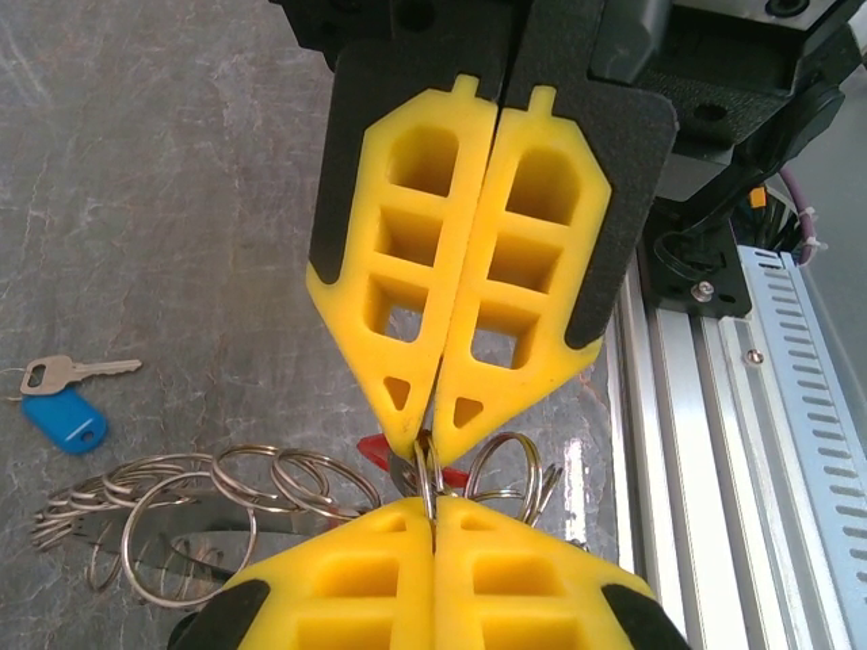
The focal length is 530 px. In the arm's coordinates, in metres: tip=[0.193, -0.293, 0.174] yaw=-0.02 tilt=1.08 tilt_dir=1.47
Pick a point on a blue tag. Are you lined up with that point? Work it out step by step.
Blue tag: at (65, 417)
Spot straight below the gripper: (383, 628)
Error right in the image ≈ -0.157 m
Error up in the image ≈ 0.084 m
Image right, in the arm's axes = (cos(yaw), sin(yaw)) = (cos(-0.02), sin(-0.02)) = (1.000, -0.020)
Image up, in the arm's axes = (-sin(yaw), cos(yaw)) = (0.020, 1.000)
Move = error right × image right + error up × image up = -0.157 × (1.000, -0.020) + 0.084 × (0.020, 1.000) = (-0.155, 0.087) m
New position = tip + move = (0.193, -0.293) + (-0.155, 0.087) = (0.038, -0.206) m
Distance to move = √((-0.155)² + 0.087²) = 0.178 m
Lined up (within 0.02 m)? 0.178 ≥ 0.02, so no
